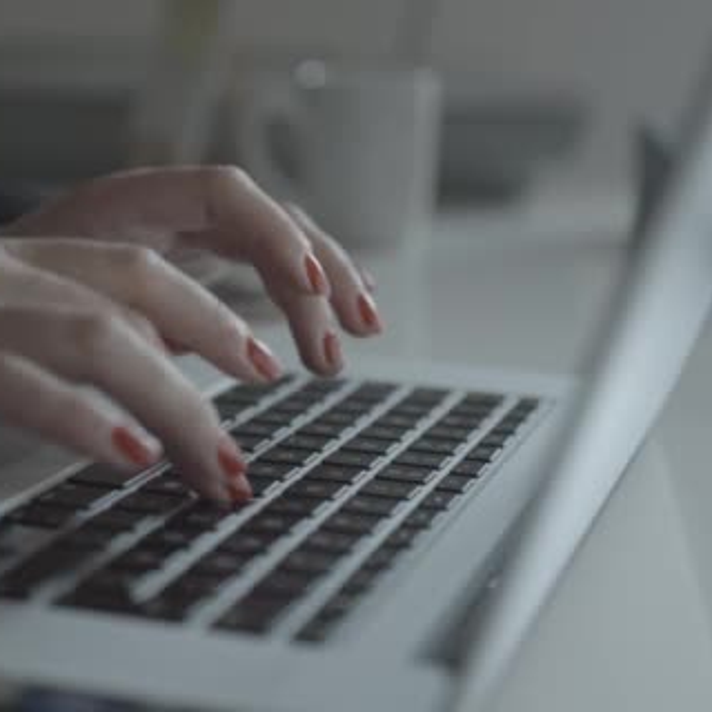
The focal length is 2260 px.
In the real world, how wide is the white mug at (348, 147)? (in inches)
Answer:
5.0 in wide.
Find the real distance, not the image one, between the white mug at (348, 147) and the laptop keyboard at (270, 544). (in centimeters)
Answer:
Around 74.7 cm, point to point.
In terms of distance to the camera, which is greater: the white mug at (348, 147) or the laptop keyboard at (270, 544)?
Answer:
My answer is the white mug.
